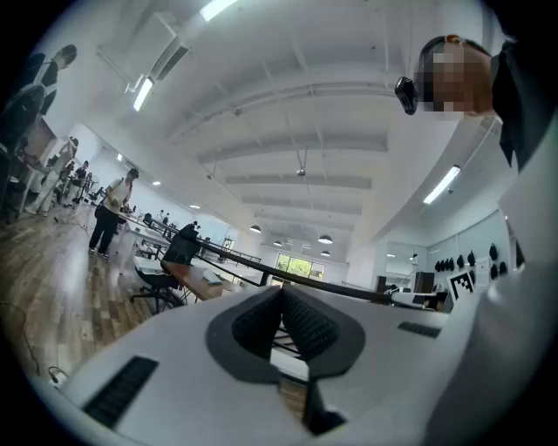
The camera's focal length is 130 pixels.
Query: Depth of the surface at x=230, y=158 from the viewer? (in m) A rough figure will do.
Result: 3.59 m
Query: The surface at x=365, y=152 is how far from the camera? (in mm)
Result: 2356 mm
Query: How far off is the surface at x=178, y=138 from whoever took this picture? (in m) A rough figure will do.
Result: 2.91 m
